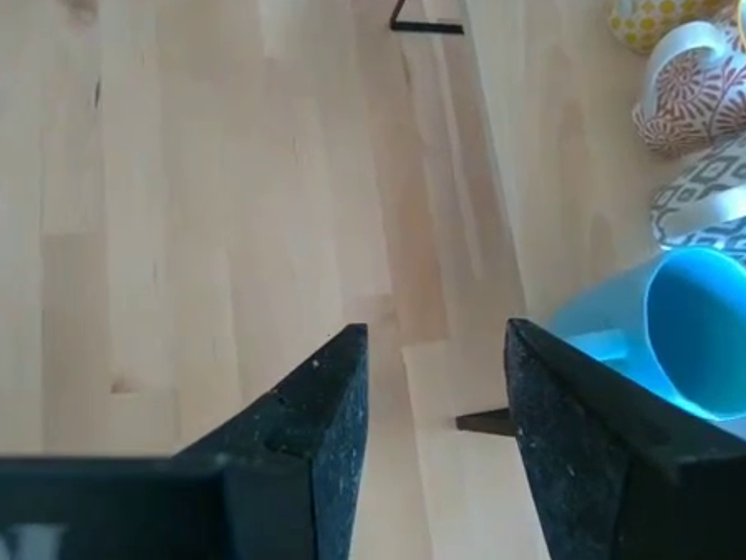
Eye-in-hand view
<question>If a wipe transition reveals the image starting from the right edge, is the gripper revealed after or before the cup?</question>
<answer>After.</answer>
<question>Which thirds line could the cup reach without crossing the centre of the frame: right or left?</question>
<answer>Right.</answer>
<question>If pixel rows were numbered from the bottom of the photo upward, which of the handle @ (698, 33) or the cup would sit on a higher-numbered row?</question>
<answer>The handle.</answer>
